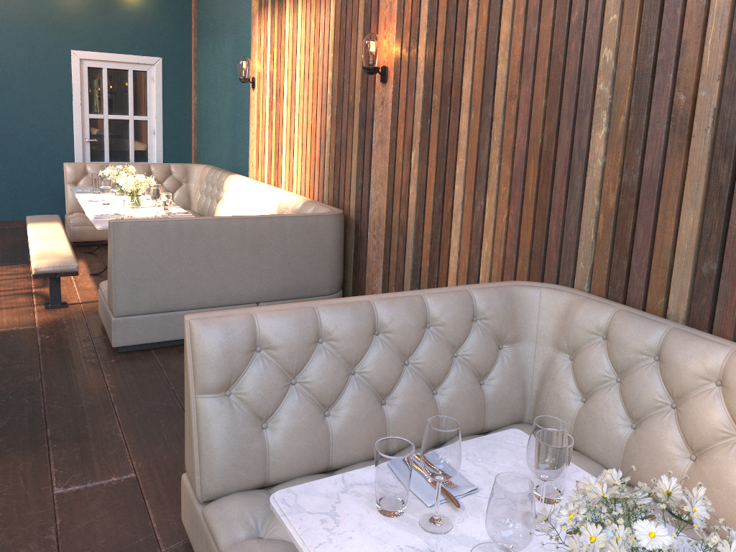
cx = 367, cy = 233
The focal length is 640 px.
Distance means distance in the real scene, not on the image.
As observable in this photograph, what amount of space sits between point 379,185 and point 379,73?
2.52 feet

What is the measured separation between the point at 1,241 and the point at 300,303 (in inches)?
237

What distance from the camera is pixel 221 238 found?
421 cm

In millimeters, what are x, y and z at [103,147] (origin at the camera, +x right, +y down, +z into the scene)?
(-3610, -1164, 8667)

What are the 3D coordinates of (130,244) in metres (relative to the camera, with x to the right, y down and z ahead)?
(-1.47, 0.07, 3.94)

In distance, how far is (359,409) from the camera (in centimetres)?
235

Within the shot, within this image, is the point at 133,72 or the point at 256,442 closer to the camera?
the point at 256,442

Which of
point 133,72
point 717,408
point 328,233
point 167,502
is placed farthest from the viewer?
point 133,72

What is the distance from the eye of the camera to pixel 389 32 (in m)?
4.27

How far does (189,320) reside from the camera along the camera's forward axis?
2.16 m

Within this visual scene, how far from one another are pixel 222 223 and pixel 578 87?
2405 millimetres

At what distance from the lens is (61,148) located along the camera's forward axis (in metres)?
8.38

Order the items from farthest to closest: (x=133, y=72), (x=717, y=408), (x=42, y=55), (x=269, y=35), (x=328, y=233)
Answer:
(x=133, y=72)
(x=42, y=55)
(x=269, y=35)
(x=328, y=233)
(x=717, y=408)

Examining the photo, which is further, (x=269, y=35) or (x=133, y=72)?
(x=133, y=72)

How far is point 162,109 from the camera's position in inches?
350

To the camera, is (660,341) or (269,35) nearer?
(660,341)

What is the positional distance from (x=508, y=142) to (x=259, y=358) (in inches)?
69.8

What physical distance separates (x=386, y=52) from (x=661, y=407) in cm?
292

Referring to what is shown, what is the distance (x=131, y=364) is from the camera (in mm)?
3894

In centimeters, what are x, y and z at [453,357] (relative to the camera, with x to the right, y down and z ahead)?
(35, 51, 263)

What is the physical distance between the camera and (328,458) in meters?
2.31

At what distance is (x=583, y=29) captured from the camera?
2.82 metres

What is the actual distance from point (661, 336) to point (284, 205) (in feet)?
12.1
